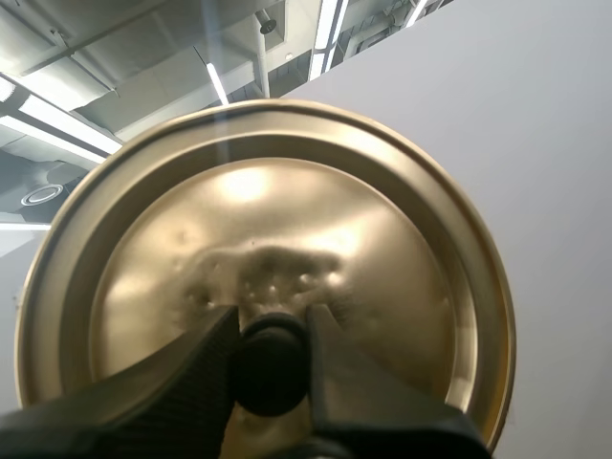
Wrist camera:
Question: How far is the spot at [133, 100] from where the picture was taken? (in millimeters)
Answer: In this image, the depth of the spot at [133, 100] is roughly 3010 mm.

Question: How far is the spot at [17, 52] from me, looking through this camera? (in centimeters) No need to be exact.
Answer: Measured from the camera, the spot at [17, 52] is 214 cm away.

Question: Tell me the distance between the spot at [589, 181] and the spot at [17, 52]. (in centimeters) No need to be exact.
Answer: The real-world distance between the spot at [589, 181] and the spot at [17, 52] is approximately 283 cm.

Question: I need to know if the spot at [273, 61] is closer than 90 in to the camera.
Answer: No.

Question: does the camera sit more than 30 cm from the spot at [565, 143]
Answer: Yes.

